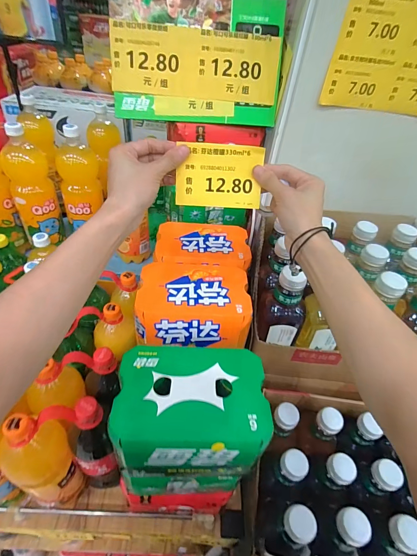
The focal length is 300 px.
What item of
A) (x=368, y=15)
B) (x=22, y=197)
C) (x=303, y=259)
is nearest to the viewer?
(x=303, y=259)

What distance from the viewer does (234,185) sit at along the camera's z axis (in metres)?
0.369

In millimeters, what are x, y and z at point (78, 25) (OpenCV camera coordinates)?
(-891, -1739, 2044)

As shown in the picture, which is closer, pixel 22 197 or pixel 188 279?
pixel 188 279

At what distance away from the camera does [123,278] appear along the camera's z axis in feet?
2.004

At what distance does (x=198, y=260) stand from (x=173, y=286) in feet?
0.304

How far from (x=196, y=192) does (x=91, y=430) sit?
1.249 ft

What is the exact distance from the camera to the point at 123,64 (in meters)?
0.522

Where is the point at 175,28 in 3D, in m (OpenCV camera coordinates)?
(-0.057, -0.429, 0.511)

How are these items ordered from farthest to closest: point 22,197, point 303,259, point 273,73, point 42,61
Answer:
1. point 42,61
2. point 22,197
3. point 273,73
4. point 303,259

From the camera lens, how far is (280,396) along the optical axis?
55.4 cm

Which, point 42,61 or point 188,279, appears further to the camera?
point 42,61

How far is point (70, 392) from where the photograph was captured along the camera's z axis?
492 millimetres

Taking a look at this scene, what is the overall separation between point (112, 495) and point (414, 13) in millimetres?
947

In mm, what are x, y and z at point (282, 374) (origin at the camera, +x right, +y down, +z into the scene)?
(152, 198, 611)

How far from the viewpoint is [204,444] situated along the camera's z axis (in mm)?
336

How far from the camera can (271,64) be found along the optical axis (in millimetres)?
536

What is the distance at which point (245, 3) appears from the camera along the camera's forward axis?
506 millimetres

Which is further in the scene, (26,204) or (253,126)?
(26,204)

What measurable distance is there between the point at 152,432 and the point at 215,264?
0.313m

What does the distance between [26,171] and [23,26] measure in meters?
0.395

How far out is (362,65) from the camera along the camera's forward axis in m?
0.476

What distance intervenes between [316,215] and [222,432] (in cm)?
26.5
